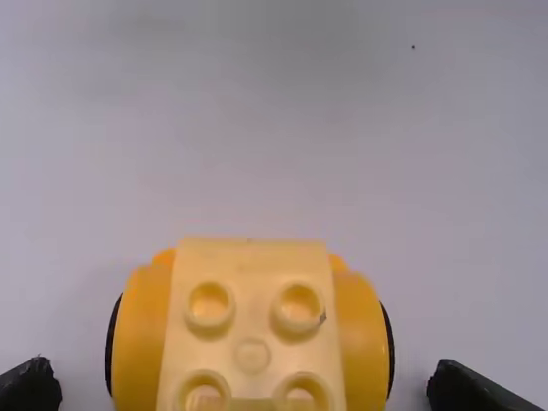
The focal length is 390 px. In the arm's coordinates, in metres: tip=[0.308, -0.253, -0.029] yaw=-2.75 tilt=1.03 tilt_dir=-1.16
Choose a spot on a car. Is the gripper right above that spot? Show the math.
Car: pixel (252, 346)
Spot straight below the gripper: (241, 381)
Error right in the image ~ 0.003 m
Error up in the image ~ -0.001 m
Image right, in the arm's axes = (cos(yaw), sin(yaw)) = (cos(-2.75), sin(-2.75)) = (-0.924, -0.382)
Image up, in the arm's axes = (-sin(yaw), cos(yaw)) = (0.382, -0.924)
Move = error right * image right + error up * image up = 0.003 * (-0.924, -0.382) + (-0.001) * (0.382, -0.924) = (-0.003, 0.000) m
Goal = tip + move = (0.308, -0.253) + (-0.003, 0.000) = (0.305, -0.253) m
Distance to move = sqrt((-0.003)**2 + 0.000**2) = 0.003 m
Lined up (within 0.02 m)? 0.003 < 0.02, so yes
